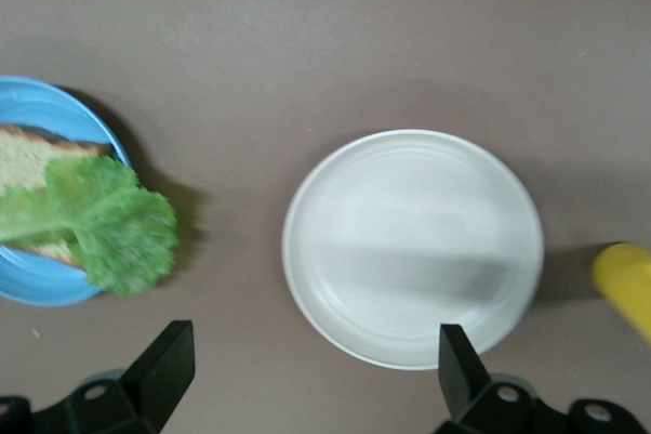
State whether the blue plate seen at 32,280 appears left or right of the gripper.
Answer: left
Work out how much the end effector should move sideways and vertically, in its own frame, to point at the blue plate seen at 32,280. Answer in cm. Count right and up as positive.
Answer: [-28.1, -5.9]
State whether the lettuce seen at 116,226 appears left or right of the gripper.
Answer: left
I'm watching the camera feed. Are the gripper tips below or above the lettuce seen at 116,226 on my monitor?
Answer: below
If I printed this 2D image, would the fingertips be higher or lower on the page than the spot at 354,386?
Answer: higher
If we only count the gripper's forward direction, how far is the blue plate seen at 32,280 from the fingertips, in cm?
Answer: 21.8
